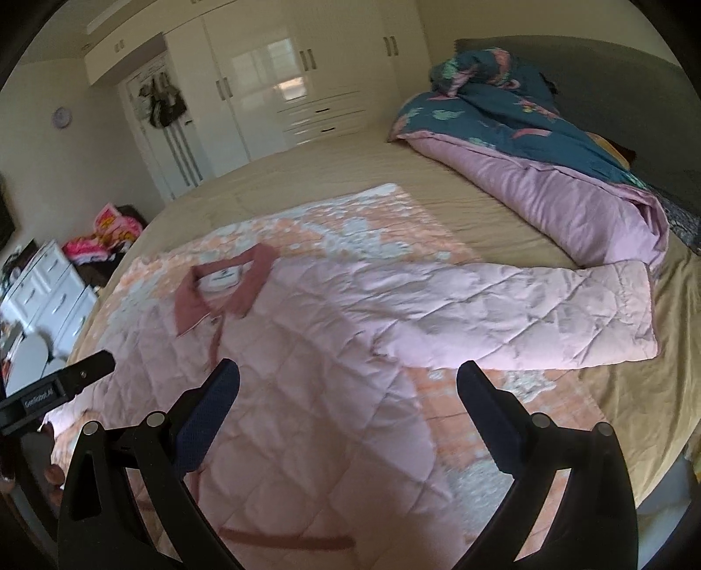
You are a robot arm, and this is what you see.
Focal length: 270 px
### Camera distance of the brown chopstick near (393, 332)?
Not in the image.

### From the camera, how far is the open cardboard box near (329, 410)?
Not in frame.

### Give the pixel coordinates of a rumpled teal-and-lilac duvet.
(547, 175)

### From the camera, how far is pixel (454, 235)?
501 mm.

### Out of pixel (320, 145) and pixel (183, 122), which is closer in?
Pixel (320, 145).

